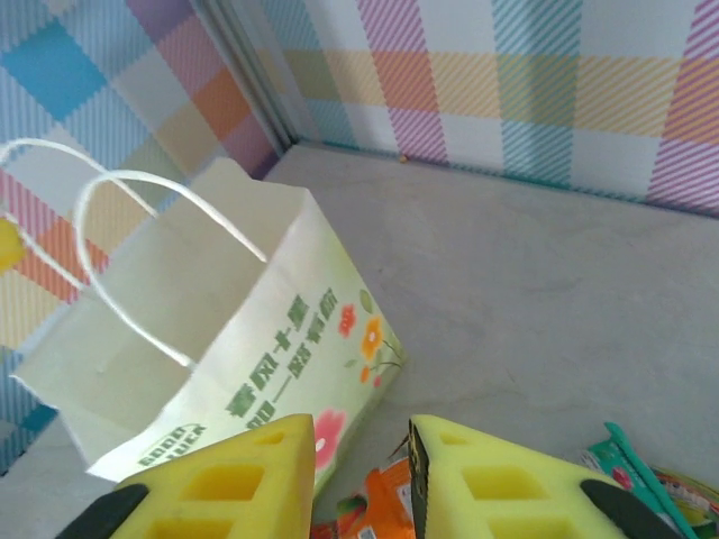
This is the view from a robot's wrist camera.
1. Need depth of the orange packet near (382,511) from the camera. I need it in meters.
0.342 m
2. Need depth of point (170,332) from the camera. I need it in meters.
0.362 m
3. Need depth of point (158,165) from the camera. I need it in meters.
0.685 m
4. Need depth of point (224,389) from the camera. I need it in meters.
0.254 m
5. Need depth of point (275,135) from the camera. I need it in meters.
0.838 m
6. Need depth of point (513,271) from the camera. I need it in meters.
0.511 m
